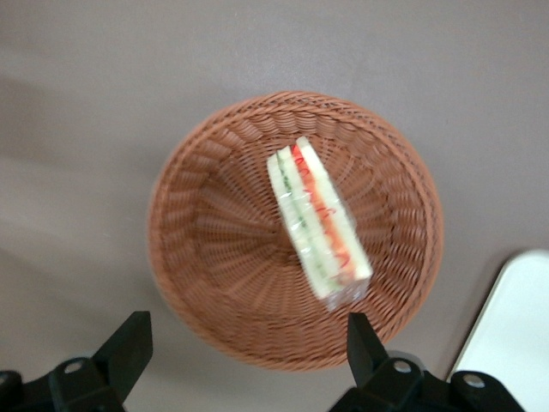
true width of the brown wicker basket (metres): 0.287
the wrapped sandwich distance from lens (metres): 0.259
